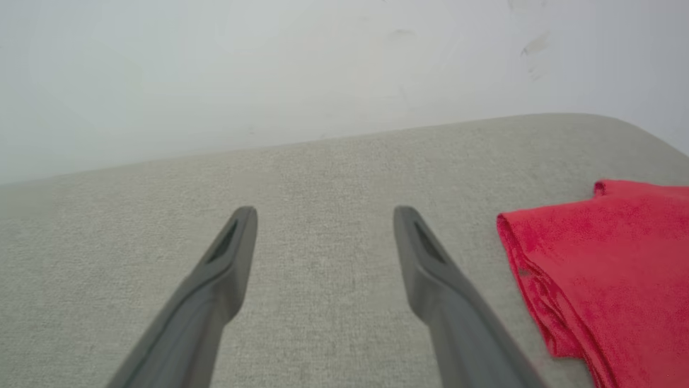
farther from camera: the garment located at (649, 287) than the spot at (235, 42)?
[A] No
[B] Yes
[A]
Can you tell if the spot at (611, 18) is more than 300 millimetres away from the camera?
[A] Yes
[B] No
[A]
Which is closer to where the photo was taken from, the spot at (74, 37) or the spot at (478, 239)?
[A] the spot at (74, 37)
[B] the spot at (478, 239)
[B]
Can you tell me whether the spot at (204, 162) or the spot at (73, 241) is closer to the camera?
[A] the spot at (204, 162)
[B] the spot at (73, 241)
[B]
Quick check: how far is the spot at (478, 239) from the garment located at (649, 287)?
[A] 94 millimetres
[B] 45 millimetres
[A]
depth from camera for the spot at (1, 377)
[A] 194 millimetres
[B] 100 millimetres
[A]
